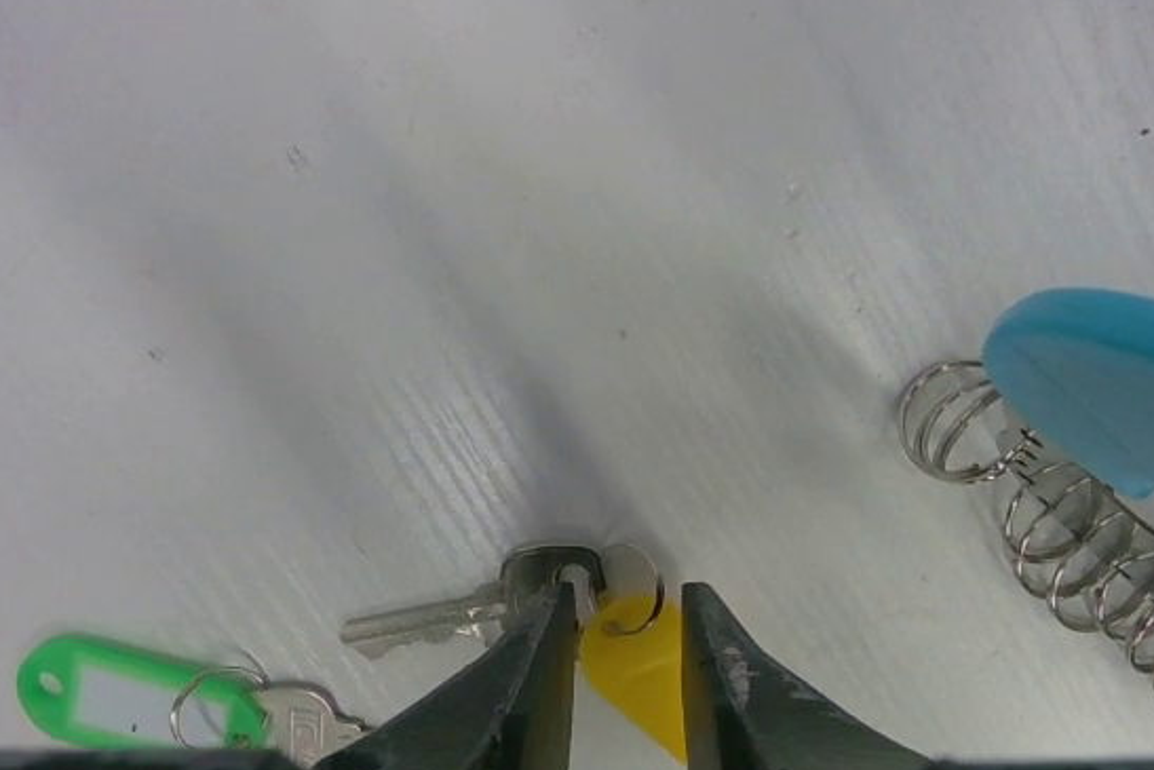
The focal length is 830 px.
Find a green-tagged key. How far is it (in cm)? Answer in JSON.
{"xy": [91, 690], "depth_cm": 15.8}
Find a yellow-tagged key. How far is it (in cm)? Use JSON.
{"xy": [631, 669], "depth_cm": 15.6}
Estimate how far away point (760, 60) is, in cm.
13.5
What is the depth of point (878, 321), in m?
0.144
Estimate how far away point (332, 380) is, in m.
0.146
